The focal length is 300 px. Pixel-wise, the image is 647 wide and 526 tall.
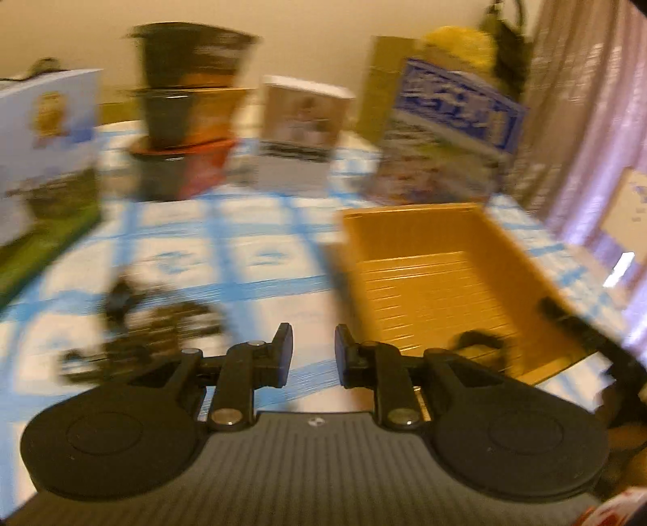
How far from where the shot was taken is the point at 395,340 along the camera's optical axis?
11.19 inches

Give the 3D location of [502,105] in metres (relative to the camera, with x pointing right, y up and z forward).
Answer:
(0.304, 0.243, 0.374)

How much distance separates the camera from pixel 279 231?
0.400 m

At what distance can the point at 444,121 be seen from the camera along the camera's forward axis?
0.428m

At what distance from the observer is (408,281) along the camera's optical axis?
0.356 metres

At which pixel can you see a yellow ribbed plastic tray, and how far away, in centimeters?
(441, 283), 35.2 centimeters

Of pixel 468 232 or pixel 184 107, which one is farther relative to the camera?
pixel 468 232

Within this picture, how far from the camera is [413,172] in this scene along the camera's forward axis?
0.489 m

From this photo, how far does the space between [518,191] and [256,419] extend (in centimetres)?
203.4

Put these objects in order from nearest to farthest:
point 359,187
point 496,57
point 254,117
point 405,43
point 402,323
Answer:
point 402,323 < point 359,187 < point 405,43 < point 254,117 < point 496,57

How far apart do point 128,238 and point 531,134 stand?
6.698ft

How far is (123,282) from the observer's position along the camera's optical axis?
0.238 m

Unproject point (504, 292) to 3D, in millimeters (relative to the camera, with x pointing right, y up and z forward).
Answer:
(229, -44, 309)

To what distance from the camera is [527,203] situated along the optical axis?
152.3cm

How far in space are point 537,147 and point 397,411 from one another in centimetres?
197.2

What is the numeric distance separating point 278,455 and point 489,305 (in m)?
0.351

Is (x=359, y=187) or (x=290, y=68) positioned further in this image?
(x=290, y=68)

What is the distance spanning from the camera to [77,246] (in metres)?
0.278
